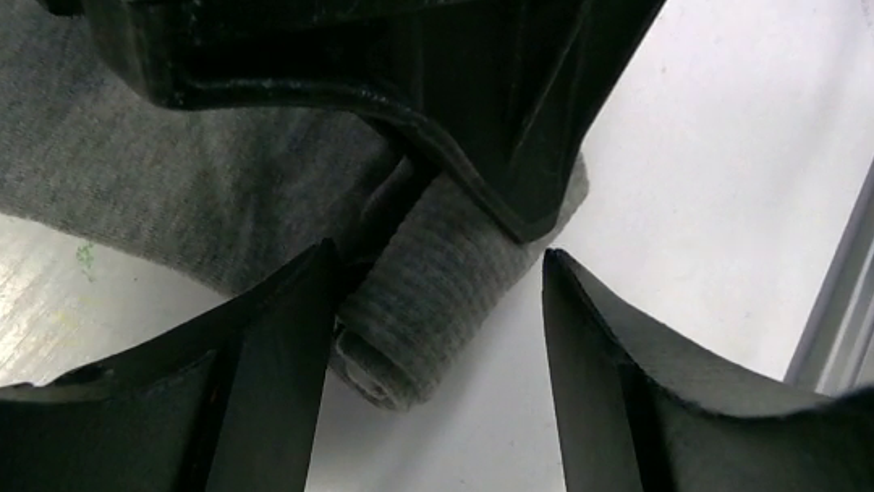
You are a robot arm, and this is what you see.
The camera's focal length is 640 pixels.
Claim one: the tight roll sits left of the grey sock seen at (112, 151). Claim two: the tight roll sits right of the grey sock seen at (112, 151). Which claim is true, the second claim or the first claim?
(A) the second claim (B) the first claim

(A) the second claim

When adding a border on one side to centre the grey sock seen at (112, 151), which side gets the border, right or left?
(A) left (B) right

(A) left

